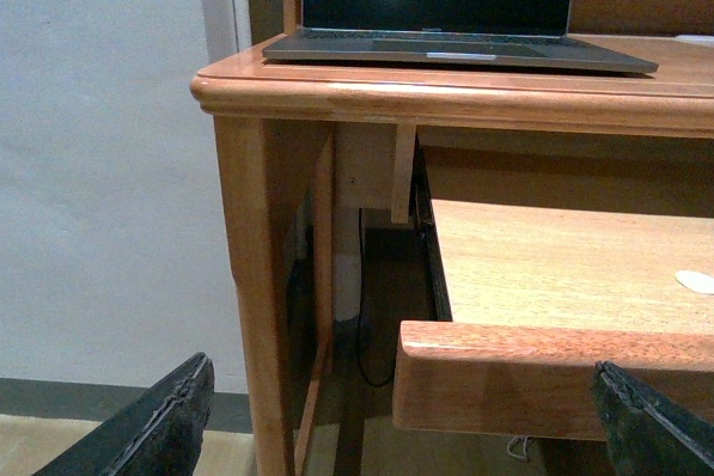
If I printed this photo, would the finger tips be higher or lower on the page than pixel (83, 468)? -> Higher.
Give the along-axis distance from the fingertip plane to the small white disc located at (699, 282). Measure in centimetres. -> About 14.9cm.
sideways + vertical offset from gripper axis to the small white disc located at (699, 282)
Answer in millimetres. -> 181mm right, 67mm down.
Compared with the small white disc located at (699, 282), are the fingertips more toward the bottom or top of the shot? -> Bottom.
